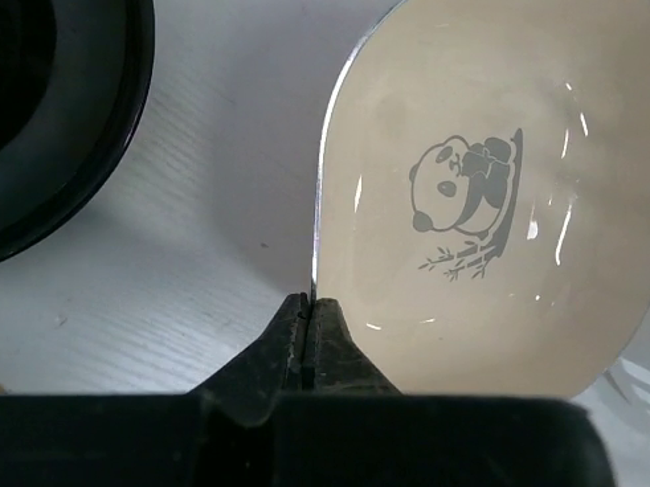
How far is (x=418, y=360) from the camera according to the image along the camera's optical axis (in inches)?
7.69

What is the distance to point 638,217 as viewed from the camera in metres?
0.196

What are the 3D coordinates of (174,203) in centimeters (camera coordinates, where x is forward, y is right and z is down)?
(18.3, -5.3, -1.4)

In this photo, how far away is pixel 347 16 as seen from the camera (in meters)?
0.195

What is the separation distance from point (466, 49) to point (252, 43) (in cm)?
7.3

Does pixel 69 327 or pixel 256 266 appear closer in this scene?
pixel 69 327

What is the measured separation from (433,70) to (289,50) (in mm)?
53

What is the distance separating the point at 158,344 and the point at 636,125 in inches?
7.59

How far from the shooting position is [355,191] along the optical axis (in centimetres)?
17.6

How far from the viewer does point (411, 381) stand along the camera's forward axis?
0.192m

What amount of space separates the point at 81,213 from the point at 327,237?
0.081 m

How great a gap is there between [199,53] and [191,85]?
11 mm

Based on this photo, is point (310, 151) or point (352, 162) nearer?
point (352, 162)

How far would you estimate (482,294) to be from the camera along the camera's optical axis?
0.669 feet

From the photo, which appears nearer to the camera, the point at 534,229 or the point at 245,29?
the point at 245,29

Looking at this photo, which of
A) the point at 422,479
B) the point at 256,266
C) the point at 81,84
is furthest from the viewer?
the point at 256,266

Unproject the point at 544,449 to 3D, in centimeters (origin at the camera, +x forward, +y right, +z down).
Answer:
(3.2, 1.4, 1.3)

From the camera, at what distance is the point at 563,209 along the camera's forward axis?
0.675 ft

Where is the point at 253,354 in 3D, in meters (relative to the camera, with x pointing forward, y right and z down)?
(0.100, -0.014, 0.021)

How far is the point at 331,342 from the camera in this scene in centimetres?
10.6

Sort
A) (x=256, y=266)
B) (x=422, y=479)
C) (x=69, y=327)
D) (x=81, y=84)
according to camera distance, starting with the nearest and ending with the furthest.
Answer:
(x=422, y=479) < (x=81, y=84) < (x=69, y=327) < (x=256, y=266)

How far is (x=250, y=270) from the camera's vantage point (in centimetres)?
19.8

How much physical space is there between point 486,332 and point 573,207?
6.1cm
